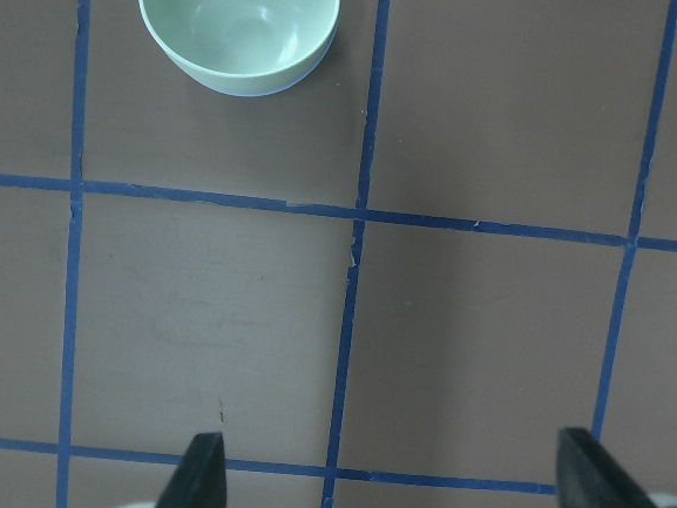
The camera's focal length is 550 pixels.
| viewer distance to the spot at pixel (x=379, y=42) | 448 mm. |
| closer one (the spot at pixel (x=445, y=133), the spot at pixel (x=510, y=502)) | The spot at pixel (x=445, y=133). |
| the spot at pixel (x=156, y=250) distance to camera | 480 mm. |
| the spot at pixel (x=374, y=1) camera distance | 440 mm. |
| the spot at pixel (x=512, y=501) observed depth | 533 mm. |
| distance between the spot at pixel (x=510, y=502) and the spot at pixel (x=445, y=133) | 360 mm. |
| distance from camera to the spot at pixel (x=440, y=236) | 480 mm. |
